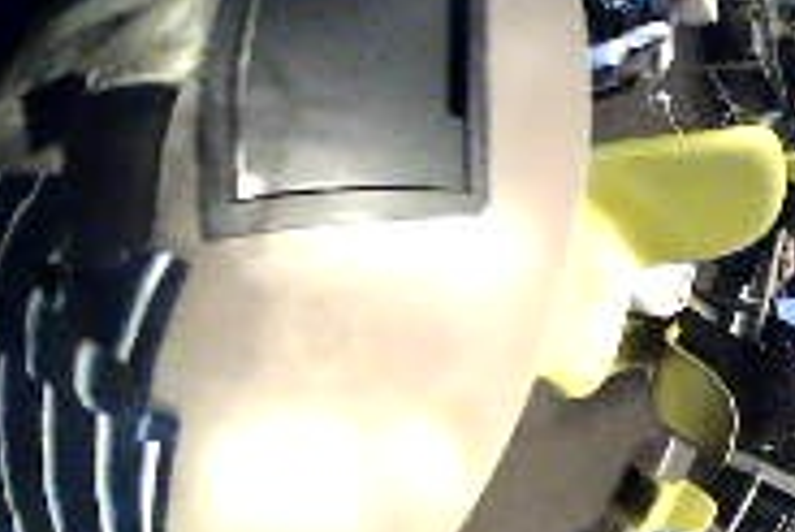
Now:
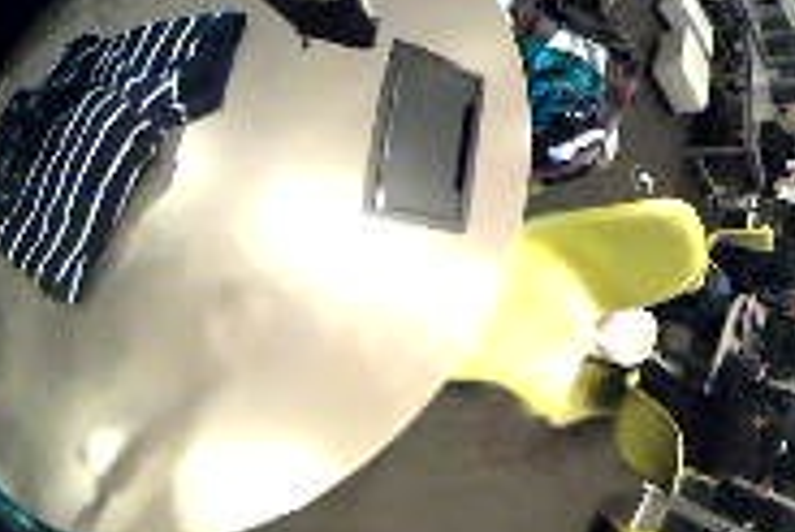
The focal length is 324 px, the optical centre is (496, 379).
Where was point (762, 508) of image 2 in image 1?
[792, 447]
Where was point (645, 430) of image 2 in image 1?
[689, 391]
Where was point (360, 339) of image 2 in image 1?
[305, 499]
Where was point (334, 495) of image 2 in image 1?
hidden
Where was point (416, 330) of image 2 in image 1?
[414, 440]
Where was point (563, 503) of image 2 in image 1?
[595, 461]
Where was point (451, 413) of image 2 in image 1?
hidden
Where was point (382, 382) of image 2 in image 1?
out of view
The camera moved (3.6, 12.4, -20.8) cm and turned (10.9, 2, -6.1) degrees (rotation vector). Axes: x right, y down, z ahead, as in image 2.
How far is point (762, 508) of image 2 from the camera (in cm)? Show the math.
Match in image 1: (792, 447)
Lens distortion: too large to triangulate
Depth by eye ≈ 446.6 cm
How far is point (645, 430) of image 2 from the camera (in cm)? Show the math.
Match in image 1: (689, 391)
Lens distortion: too large to triangulate
Depth by eye ≈ 130.3 cm
